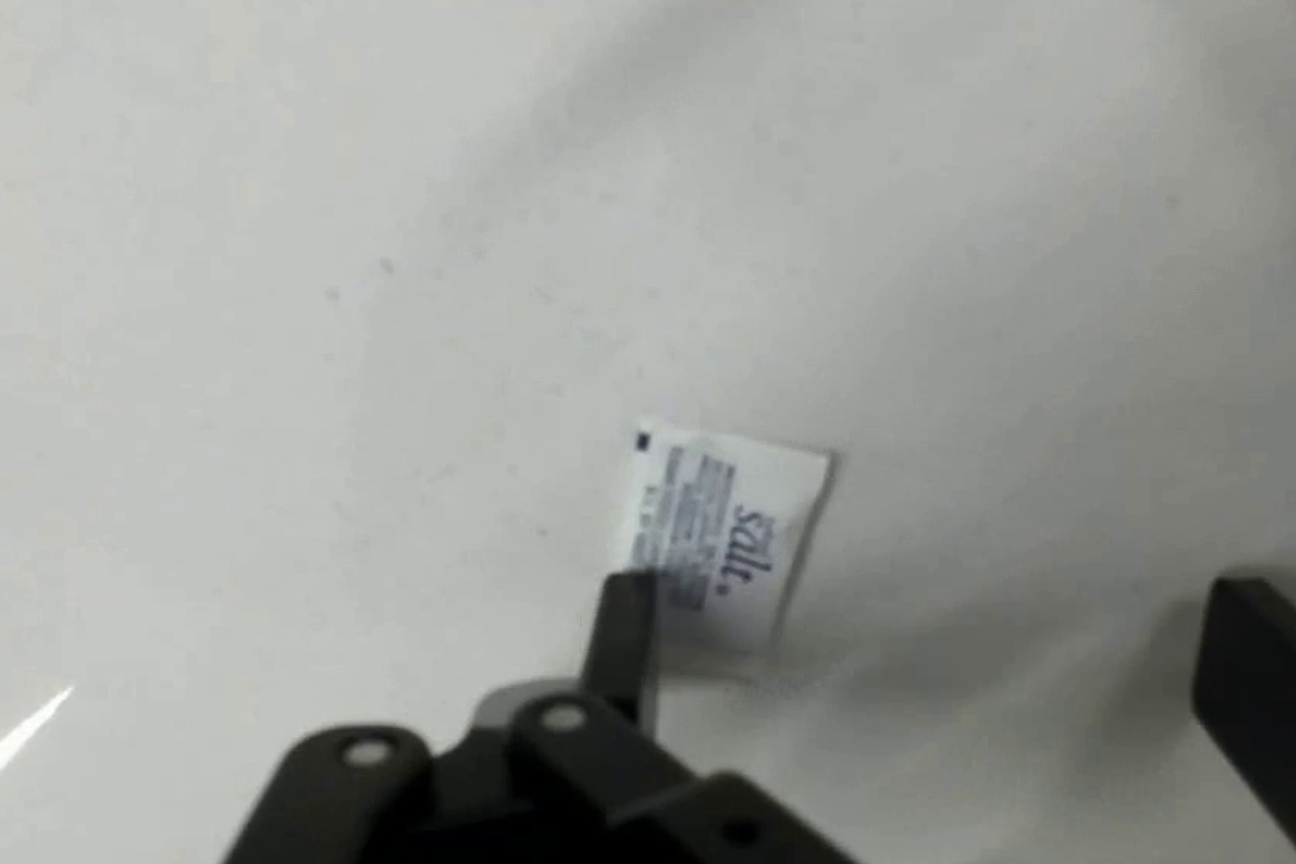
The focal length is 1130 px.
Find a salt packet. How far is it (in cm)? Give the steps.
Location: (736, 500)
Opposite edges: (614, 538), (796, 573)
Span in pixels = sqrt((796 - 614)**2 + (573 - 538)**2) = 185 px
True span ~ 2.6 cm
Distance = focal length * true span / span in pixels = 1130 * 2.6 / 185 = 15.9 cm
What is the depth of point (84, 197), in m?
0.137
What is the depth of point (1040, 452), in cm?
15.4
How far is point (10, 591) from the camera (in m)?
0.158
